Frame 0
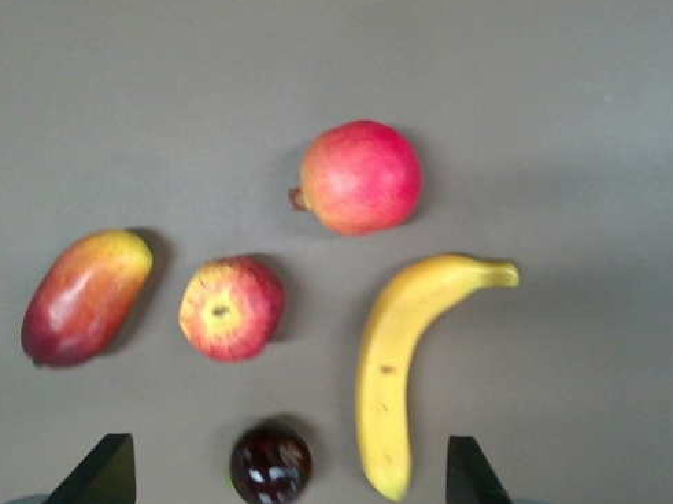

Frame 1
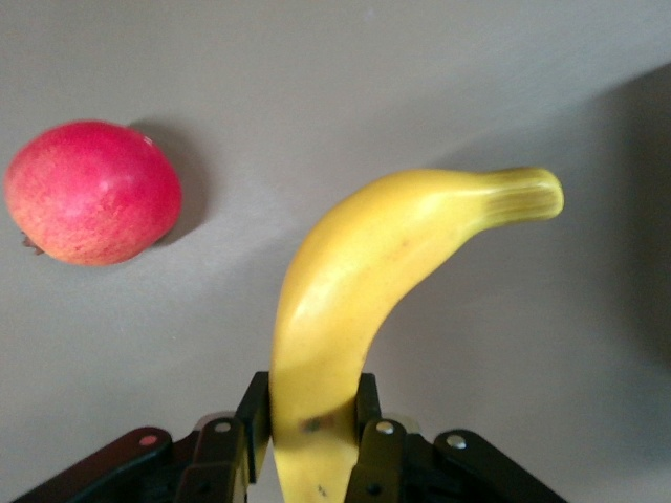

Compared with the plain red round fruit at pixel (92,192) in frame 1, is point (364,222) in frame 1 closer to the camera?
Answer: yes
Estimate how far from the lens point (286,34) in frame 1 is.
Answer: 23.4 cm, roughly.
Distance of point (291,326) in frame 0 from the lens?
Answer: 40.6 cm or so.
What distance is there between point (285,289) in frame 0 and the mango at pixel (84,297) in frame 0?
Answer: I get 14.2 cm.
